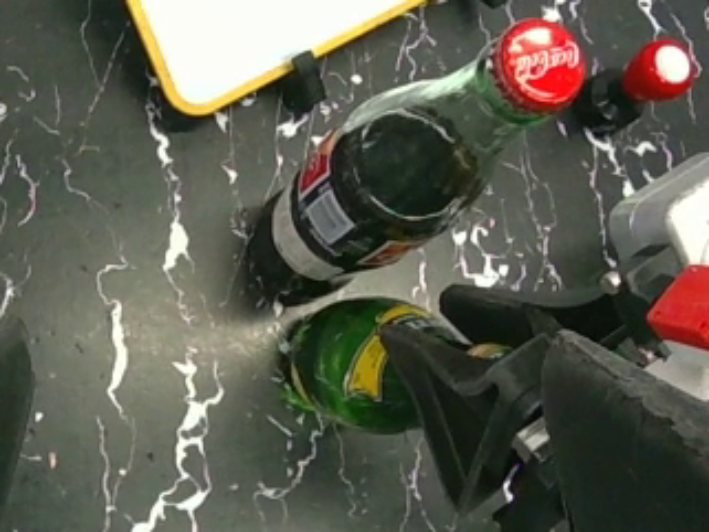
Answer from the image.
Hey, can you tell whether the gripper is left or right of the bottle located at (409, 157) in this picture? left
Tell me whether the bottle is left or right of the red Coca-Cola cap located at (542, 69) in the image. left
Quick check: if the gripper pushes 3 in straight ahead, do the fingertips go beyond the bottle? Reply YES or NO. NO
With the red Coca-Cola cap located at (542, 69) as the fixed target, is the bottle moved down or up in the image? up
